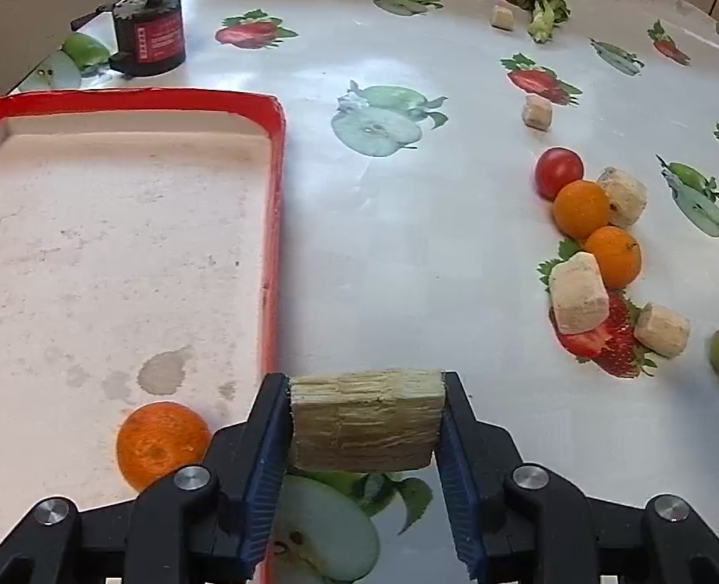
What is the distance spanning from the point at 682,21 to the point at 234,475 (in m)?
0.832

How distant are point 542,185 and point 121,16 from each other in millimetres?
327

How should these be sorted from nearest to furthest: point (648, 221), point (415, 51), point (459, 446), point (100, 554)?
point (100, 554) → point (459, 446) → point (648, 221) → point (415, 51)

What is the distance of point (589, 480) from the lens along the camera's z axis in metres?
0.185

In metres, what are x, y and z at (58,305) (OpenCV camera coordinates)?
(-0.143, 0.008, 0.196)

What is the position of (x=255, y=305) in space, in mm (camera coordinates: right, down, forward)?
(-47, 6, 217)

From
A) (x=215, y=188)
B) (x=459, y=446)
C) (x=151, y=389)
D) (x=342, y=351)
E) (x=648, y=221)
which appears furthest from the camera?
(x=648, y=221)

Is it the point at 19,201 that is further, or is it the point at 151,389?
the point at 19,201

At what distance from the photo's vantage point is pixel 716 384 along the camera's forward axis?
219 mm

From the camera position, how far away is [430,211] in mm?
270

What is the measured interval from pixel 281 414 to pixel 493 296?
0.163 m

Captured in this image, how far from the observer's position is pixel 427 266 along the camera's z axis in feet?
0.806

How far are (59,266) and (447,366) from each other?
0.195 m

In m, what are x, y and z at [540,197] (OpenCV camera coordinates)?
(0.116, -0.059, 0.290)

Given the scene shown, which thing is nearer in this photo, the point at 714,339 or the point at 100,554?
the point at 100,554

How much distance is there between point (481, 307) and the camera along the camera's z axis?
0.234 m

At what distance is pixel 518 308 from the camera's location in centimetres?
23.7

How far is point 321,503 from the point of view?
171mm

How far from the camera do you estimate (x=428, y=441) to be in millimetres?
107

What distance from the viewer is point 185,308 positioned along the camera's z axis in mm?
209

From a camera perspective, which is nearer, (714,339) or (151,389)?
(151,389)

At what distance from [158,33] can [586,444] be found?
386 millimetres

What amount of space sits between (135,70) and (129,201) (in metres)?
0.159
